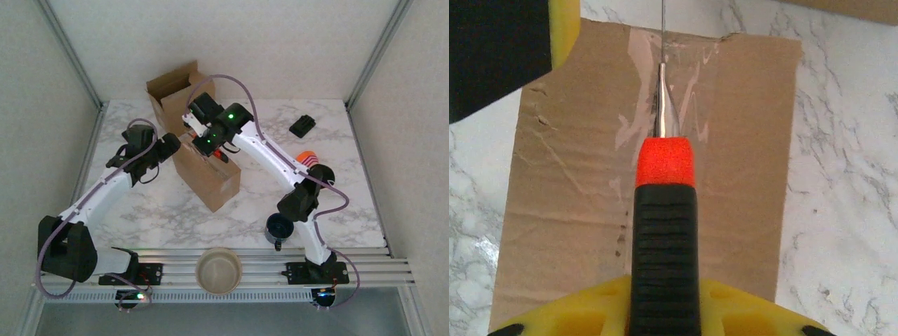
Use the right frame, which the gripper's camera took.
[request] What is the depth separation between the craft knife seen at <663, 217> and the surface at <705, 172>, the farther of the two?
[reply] 8.8 centimeters
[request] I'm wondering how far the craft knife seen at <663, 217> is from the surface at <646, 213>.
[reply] 0.4 centimeters
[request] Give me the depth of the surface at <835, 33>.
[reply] 34.1 centimeters
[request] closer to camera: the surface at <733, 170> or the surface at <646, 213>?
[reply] the surface at <646, 213>
